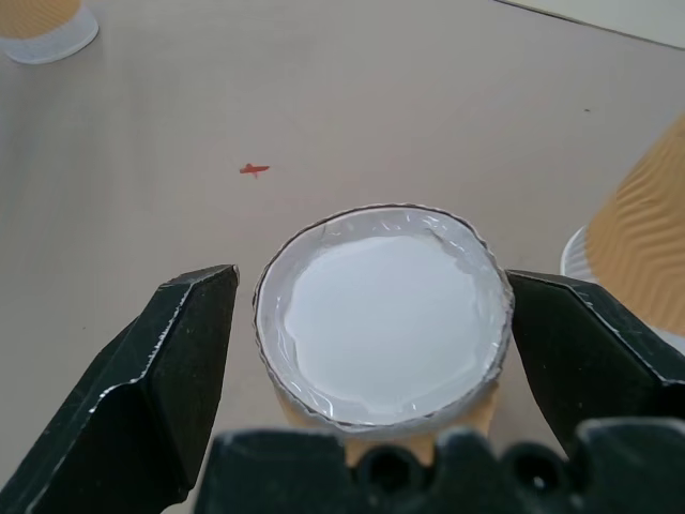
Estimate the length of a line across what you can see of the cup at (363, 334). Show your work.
Real span ≈ 5.0 cm
Edge pixels: (256, 337), (510, 330)
Span in pixels = √((510 − 256)² + (337 − 330)²) = 254 px
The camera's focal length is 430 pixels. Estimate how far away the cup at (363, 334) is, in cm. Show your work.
Depth = focal length × real span ÷ span in pixels = 430 × 5.0 ÷ 254 = 8.5 cm
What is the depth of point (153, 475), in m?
0.062
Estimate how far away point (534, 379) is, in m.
0.090
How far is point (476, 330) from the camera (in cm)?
7.9
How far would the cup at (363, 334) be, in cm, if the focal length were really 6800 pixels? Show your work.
Depth = focal length × real span ÷ span in pixels = 6800 × 5.0 ÷ 254 = 133.9 cm
